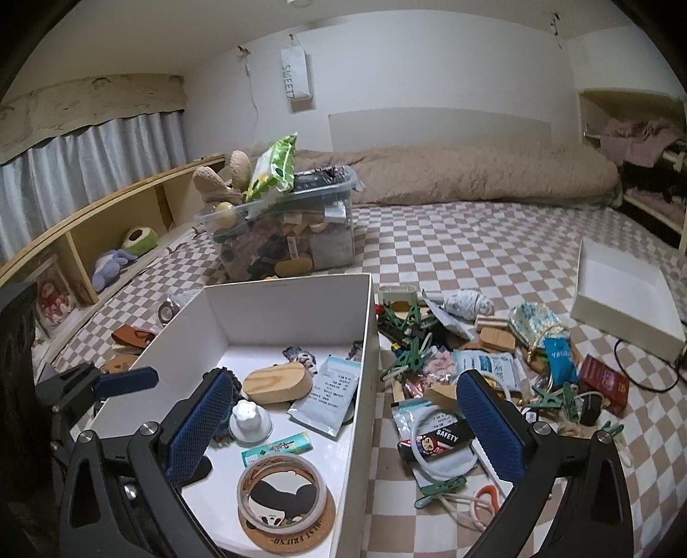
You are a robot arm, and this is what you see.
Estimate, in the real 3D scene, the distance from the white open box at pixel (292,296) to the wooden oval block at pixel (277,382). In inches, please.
About 4.7in apart.
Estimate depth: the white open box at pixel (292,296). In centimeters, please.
The camera is 35.9cm from the white open box at pixel (292,296).
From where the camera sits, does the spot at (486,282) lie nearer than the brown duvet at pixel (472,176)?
yes
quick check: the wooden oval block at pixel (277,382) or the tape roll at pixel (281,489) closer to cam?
It's the tape roll.
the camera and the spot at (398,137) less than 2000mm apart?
yes
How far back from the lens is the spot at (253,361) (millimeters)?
Roughly 386mm from the viewpoint.
